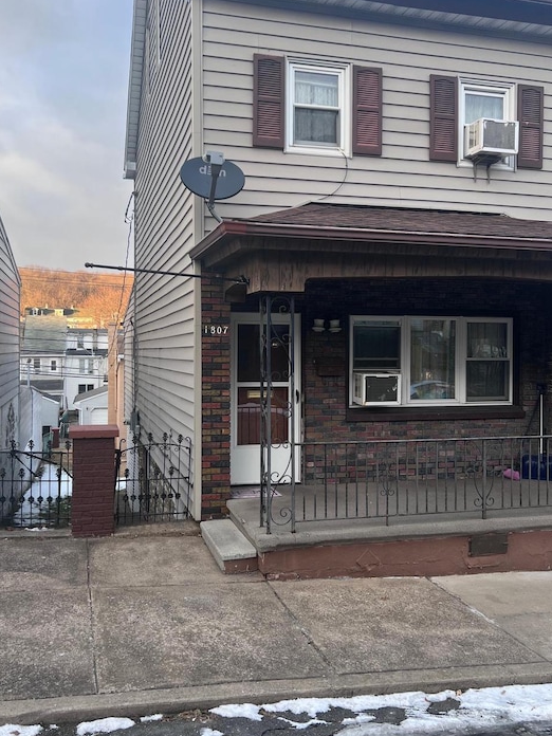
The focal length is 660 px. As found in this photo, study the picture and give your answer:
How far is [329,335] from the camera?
7749 mm

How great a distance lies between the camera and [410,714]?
3.87m

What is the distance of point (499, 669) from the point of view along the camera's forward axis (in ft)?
14.3

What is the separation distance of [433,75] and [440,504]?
5.12m

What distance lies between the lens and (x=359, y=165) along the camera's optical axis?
25.4 feet

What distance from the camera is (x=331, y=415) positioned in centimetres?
780

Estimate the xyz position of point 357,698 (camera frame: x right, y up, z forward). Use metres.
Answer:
(0.49, -1.98, 4.02)

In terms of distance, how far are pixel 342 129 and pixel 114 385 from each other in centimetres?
1790

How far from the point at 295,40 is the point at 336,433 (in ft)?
15.0

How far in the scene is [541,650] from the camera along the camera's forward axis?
4699 millimetres

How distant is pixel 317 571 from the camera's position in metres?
5.96

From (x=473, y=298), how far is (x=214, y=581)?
484 centimetres

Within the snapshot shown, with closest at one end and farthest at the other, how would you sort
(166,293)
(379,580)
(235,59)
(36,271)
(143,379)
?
1. (379,580)
2. (235,59)
3. (166,293)
4. (143,379)
5. (36,271)

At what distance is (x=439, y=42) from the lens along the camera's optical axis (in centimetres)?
800

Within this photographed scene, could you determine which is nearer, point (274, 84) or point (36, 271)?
point (274, 84)

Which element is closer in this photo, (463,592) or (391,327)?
(463,592)

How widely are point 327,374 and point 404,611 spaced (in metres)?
3.08

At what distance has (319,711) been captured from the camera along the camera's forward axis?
12.6ft

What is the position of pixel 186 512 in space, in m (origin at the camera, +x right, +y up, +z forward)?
(-1.03, -1.66, 7.64)

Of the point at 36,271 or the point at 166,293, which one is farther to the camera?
the point at 36,271

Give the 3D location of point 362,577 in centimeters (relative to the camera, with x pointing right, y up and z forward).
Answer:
(78, -191, 606)

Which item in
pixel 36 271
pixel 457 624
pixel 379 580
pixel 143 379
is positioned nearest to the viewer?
pixel 457 624

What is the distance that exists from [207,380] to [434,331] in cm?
303
